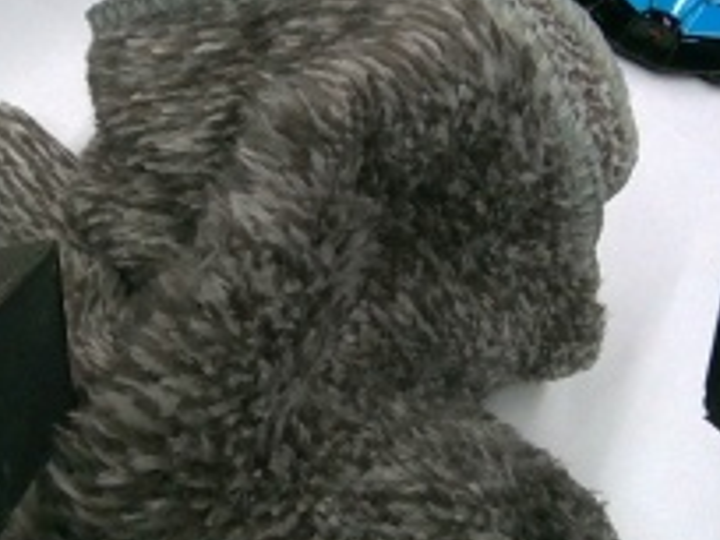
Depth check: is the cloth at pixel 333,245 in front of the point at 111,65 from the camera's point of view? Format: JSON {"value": true}
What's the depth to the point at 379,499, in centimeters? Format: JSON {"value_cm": 9.2}
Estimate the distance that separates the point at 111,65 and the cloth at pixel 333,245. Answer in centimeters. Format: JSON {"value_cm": 5.8}
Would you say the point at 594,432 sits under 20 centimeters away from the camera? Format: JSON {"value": true}
